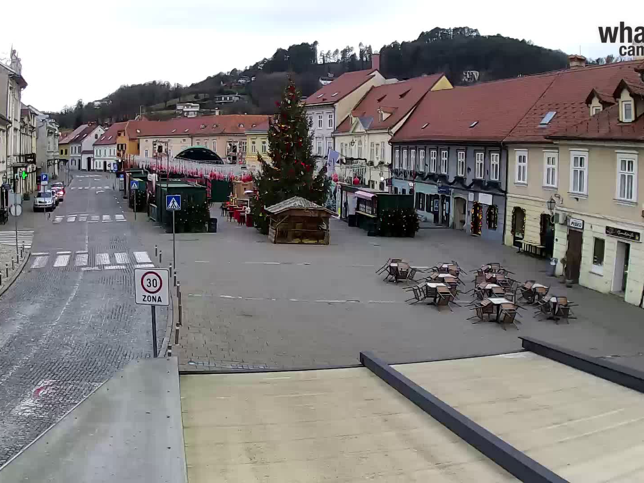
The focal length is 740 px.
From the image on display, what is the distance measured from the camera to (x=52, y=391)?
12.7m

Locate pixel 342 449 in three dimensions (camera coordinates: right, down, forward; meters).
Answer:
(0.18, 1.85, 6.66)

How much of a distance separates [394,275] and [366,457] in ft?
61.7

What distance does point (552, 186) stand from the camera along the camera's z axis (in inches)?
1198

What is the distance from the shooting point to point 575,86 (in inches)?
1358

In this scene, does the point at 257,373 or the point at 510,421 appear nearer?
the point at 510,421

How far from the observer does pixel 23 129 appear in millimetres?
60679

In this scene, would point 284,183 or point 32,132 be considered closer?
point 284,183

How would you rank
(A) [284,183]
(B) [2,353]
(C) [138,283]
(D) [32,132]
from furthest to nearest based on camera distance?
(D) [32,132]
(A) [284,183]
(B) [2,353]
(C) [138,283]

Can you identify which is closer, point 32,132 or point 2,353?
point 2,353

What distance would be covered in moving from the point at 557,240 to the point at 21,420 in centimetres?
2120

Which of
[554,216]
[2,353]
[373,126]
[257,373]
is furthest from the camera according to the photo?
[373,126]

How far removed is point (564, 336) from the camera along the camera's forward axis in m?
18.2

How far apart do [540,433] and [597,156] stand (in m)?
20.0

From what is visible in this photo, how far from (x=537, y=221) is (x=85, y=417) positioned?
92.3 ft

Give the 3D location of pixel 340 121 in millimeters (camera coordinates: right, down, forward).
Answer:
(1542, -10312, 64075)

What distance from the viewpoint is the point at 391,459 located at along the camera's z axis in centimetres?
635

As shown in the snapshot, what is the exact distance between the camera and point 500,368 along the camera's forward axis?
10.0 m

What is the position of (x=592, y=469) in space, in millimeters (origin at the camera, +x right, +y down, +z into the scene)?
(2202, 1855, 6170)

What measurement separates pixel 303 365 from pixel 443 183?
29.7m

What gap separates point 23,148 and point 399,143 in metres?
32.6

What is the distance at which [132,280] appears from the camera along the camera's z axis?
2447cm

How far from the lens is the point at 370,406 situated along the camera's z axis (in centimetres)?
797
